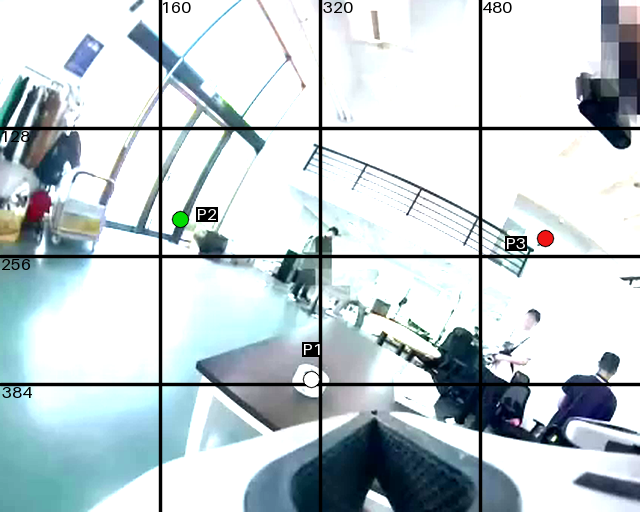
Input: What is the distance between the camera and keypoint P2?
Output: 435 cm from the camera.
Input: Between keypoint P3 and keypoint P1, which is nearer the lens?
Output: The nearer one is keypoint P1.
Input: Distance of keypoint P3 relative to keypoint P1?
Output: Best guess: 821 cm.
